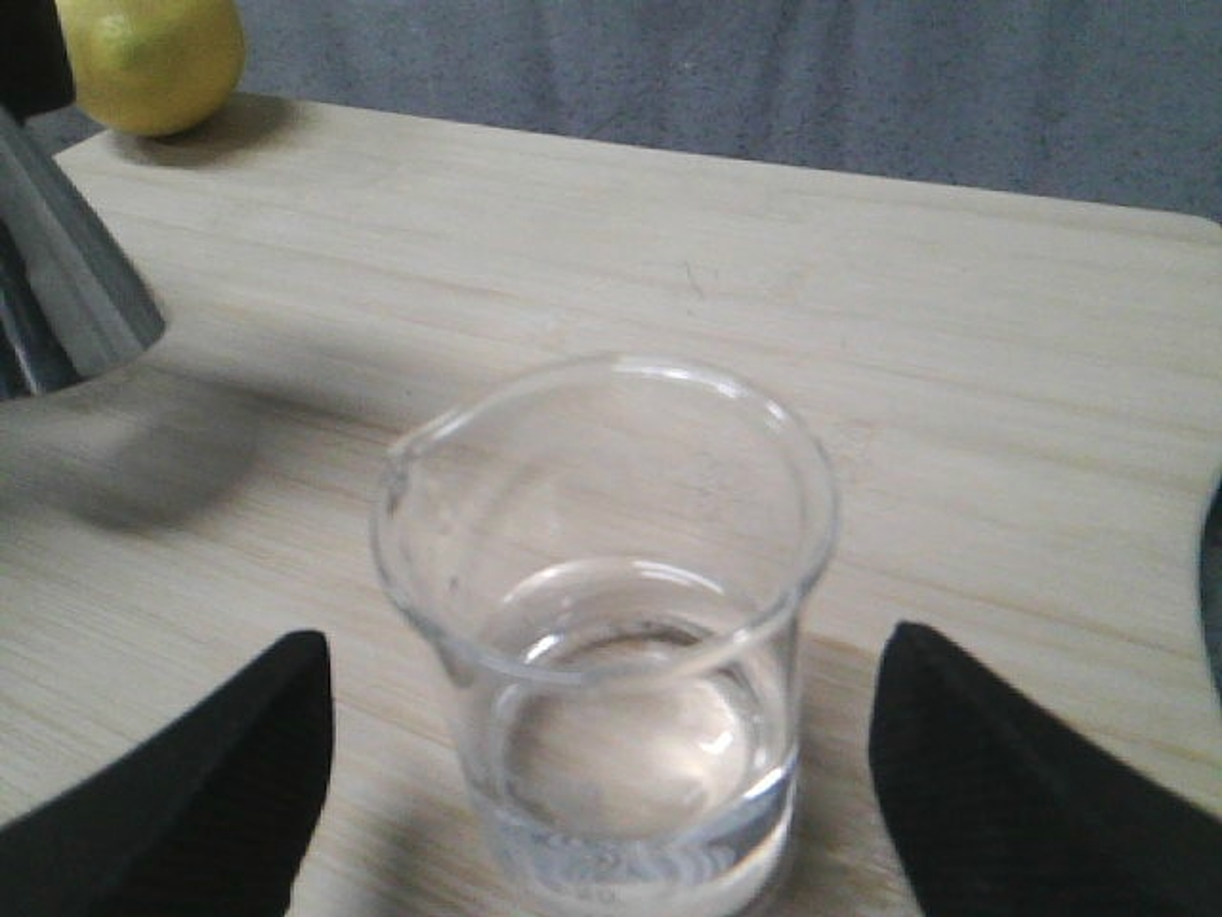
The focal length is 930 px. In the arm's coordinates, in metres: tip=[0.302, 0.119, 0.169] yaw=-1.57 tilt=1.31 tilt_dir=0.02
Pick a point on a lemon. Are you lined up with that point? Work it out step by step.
Lemon: pixel (155, 62)
Going straight down, the gripper lands at: (638, 788)
Error right in the picture ≈ -0.141 m
Error up in the picture ≈ 0.242 m
Picture right, in the arm's axes = (cos(yaw), sin(yaw)) = (cos(-1.57), sin(-1.57)) = (0.001, -1.000)
Picture up, in the arm's axes = (-sin(yaw), cos(yaw)) = (1.000, 0.001)
Move = error right · picture right + error up · picture up = -0.141 · (0.001, -1.000) + 0.242 · (1.000, 0.001) = (0.242, 0.141) m
Target = tip + move = (0.302, 0.119) + (0.242, 0.141) = (0.544, 0.260) m
Distance to move = √(0.242² + 0.141²) = 0.280 m
Lined up (within 0.02 m)? 0.280 ≥ 0.02, so no
